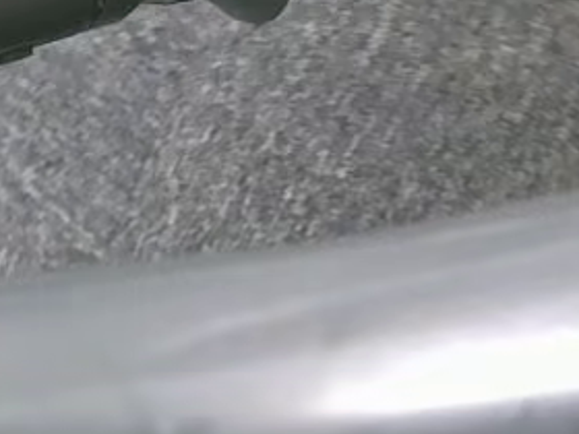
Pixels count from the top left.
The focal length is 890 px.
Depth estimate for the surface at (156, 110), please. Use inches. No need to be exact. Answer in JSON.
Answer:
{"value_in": 25}
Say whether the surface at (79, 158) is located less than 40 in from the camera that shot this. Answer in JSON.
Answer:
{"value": true}
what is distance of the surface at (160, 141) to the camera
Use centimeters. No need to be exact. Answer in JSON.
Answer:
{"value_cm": 65}
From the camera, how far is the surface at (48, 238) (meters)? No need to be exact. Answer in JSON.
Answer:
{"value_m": 0.70}
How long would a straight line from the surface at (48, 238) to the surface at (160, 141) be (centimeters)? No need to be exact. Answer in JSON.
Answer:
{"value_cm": 13}
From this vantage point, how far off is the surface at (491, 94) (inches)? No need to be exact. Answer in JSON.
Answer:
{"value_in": 21}
